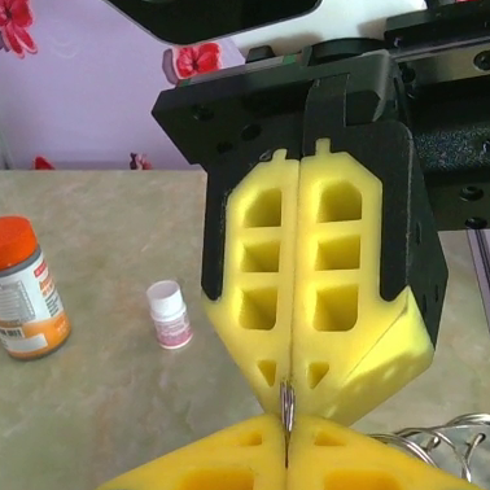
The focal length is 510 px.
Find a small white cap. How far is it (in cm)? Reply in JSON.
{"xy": [165, 294], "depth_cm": 39.5}
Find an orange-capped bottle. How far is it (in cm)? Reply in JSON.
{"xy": [0, 249], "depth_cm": 36.4}
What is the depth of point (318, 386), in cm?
10.5
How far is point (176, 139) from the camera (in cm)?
15.3
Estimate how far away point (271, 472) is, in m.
0.069
